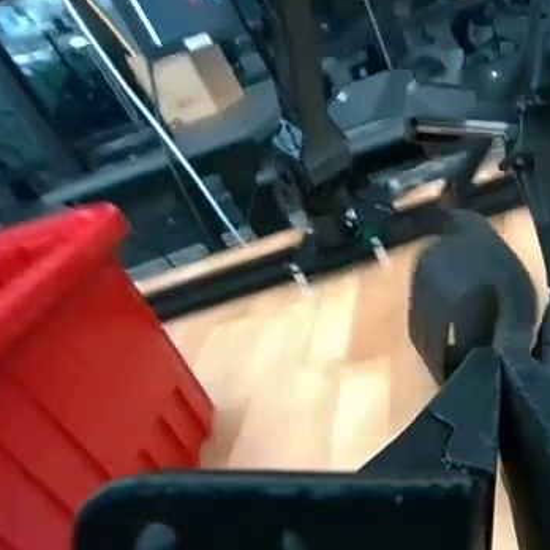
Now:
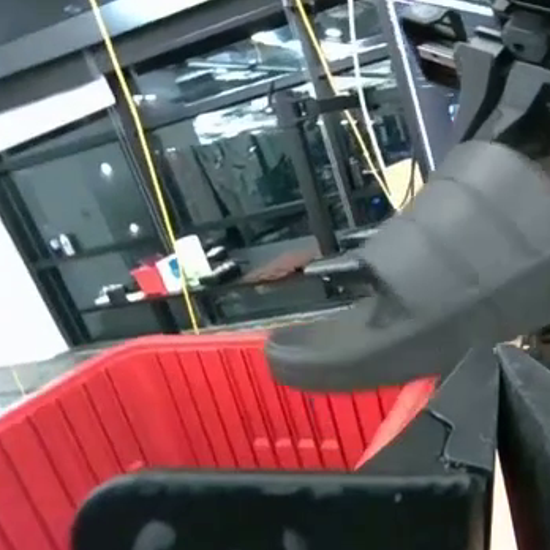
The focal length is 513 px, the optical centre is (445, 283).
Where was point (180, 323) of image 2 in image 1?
out of view
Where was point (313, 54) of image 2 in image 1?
out of view
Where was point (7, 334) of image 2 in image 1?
out of view
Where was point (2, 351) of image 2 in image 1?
out of view
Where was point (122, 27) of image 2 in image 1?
out of view
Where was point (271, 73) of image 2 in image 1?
out of view
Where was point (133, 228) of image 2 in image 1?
out of view
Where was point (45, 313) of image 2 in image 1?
out of view
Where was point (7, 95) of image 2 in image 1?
out of view
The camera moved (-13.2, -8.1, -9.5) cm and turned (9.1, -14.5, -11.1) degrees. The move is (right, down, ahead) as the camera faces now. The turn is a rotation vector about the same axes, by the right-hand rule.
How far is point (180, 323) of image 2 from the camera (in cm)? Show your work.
Same point in image 1: out of view, so can't triangulate
Depth by eye ≈ 277.7 cm
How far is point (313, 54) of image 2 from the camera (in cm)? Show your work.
Same point in image 1: out of view, so can't triangulate
Depth by eye ≈ 350.2 cm
